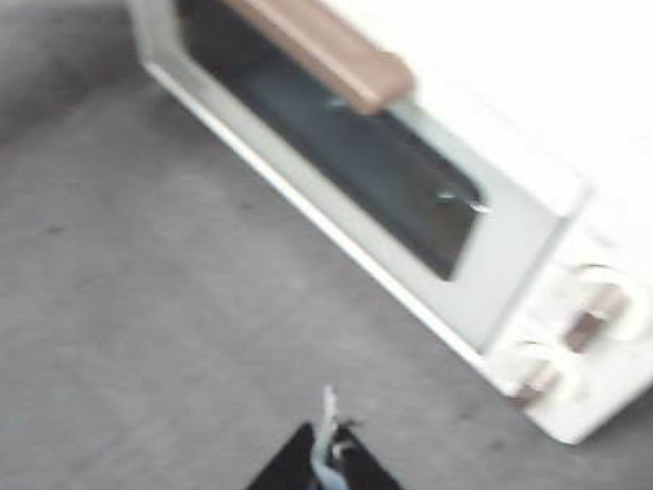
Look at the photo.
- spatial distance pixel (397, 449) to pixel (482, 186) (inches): 6.7
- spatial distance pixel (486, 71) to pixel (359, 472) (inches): 8.2
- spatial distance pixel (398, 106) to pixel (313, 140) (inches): 4.9
